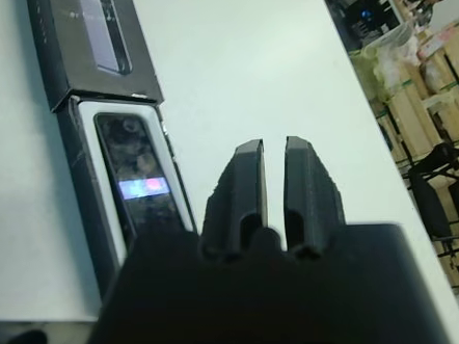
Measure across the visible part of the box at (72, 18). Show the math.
Physical size ≈ 5.9 cm
Opposite edges: (32, 28), (133, 4)
Size in the image = sqrt((133 - 32)^2 + (28 - 4)^2) = 104 px
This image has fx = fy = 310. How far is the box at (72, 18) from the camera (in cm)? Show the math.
Depth = focal length * physical size / size in the image = 310 * 5.9 / 104 = 17.6 cm
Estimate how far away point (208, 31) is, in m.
0.299
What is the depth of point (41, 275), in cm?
12.8
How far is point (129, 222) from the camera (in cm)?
14.5
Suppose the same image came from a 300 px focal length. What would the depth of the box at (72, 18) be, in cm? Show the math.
Depth = focal length * physical size / size in the image = 300 * 5.9 / 104 = 17.0 cm
